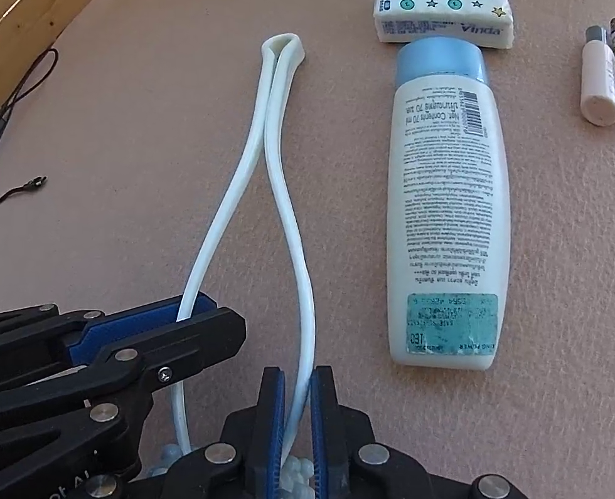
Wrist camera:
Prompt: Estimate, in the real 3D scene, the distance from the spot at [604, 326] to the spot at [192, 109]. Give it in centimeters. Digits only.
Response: 24.7

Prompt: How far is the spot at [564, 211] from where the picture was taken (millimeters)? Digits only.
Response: 138

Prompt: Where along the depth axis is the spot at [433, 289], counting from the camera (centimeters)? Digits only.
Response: 12.2

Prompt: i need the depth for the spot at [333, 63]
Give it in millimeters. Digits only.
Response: 206

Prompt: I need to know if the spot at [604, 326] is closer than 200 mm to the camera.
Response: yes

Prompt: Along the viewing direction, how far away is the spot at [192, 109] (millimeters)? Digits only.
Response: 227

